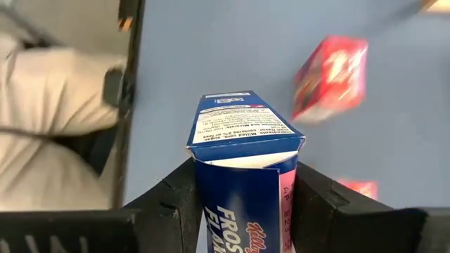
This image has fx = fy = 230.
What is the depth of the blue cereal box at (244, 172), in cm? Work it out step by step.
True size ≈ 3.4 cm
Opposite edges: (196, 172), (294, 172)
Size in the image = 294 − 196 = 98 px
Distance = focal length × true size / size in the image = 230 × 3.4 / 98 = 8.0 cm
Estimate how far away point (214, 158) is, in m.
0.078
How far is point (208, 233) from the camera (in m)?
0.088
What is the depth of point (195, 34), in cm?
37.8
